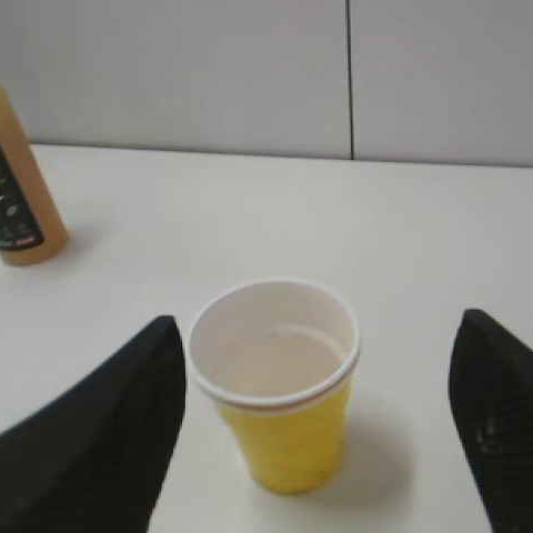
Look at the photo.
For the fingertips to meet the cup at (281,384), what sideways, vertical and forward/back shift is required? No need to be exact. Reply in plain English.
The end effector reaches the cup at (281,384) with its fingertips after moving 0.02 metres to the left, 0.09 metres down and 0.11 metres forward.
